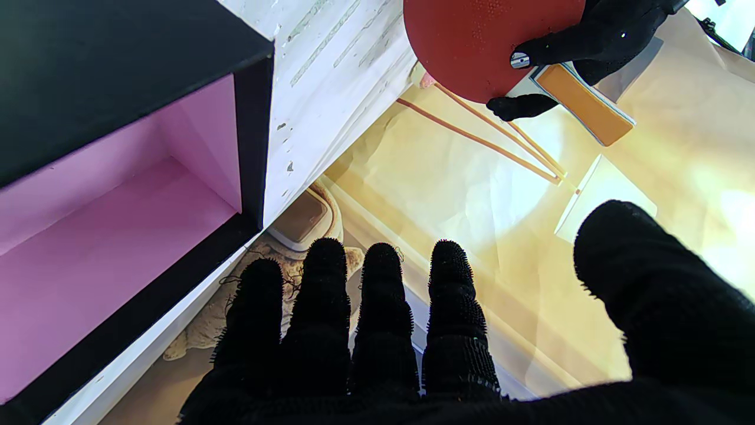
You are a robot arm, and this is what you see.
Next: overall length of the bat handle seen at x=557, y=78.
3.7 inches.
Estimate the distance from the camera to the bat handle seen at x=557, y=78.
11.5 inches.
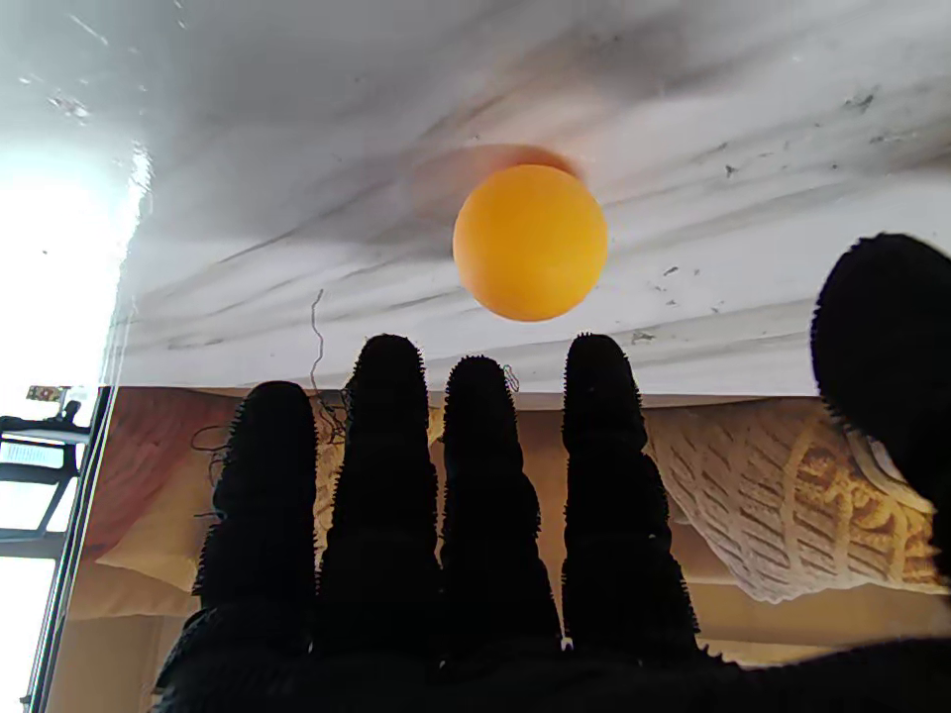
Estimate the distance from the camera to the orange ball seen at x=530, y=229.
4.9 inches.
